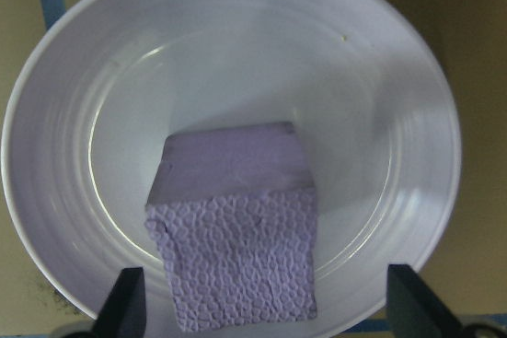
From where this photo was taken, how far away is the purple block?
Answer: ~14.7 centimetres
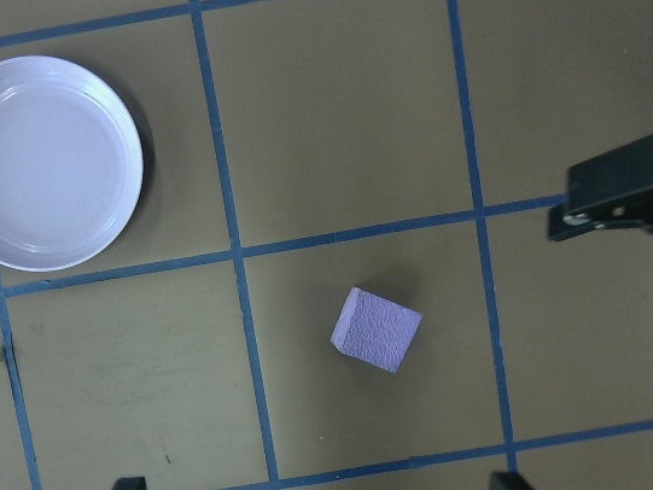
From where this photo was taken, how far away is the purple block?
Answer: ~49.2 centimetres
